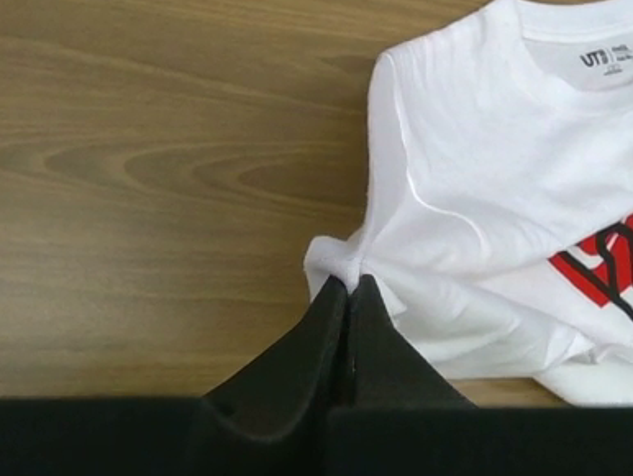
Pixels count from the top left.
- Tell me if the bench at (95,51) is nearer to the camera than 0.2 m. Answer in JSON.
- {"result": false}
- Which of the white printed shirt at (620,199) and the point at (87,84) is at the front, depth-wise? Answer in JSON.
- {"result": "point at (87,84)"}
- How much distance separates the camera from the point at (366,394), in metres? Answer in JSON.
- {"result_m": 0.080}
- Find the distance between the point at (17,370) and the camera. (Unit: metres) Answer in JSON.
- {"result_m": 0.305}
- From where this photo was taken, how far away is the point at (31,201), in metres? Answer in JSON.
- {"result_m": 0.316}
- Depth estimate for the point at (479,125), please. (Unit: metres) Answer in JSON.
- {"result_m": 0.391}
